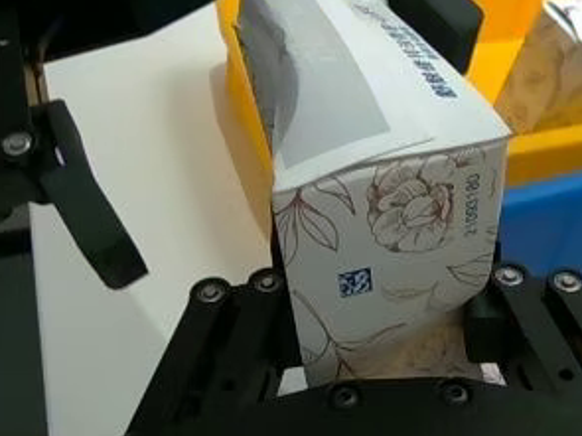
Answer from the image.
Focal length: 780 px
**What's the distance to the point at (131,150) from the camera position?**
Roughly 0.449 meters.

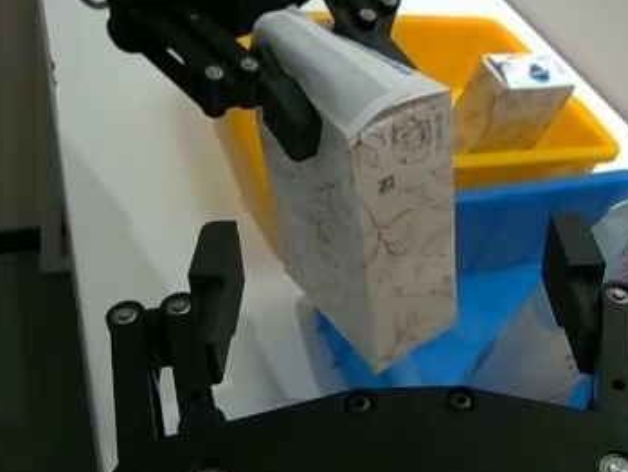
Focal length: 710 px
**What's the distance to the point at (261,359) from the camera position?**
Roughly 0.396 meters.

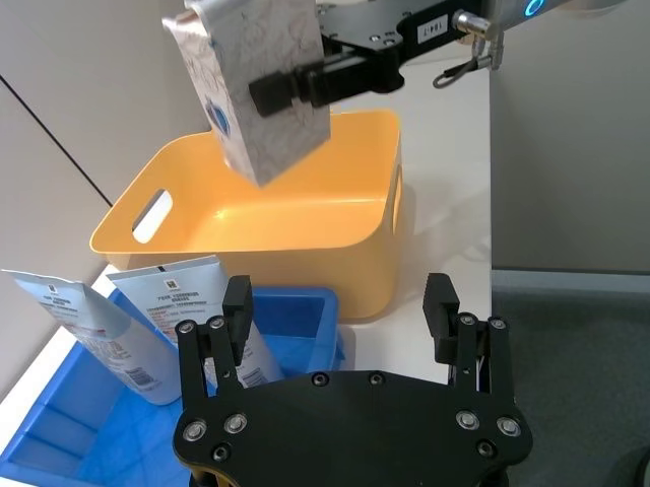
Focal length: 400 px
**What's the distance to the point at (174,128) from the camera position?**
Roughly 0.705 meters.

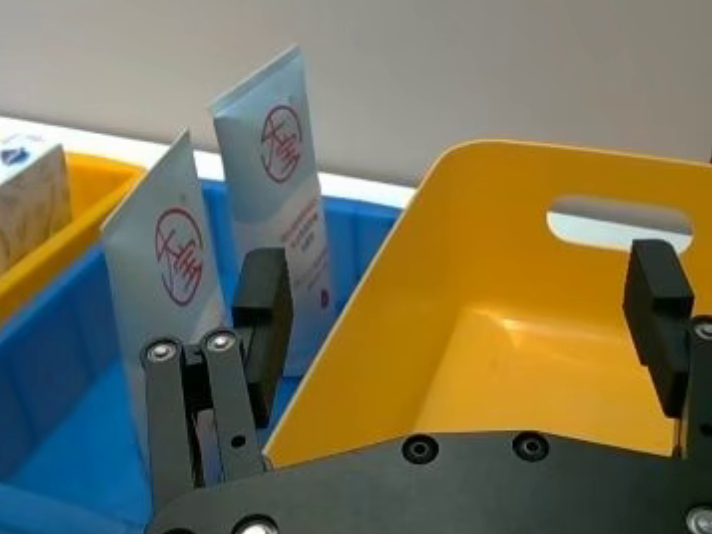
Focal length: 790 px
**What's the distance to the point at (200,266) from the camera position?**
Roughly 0.326 meters.

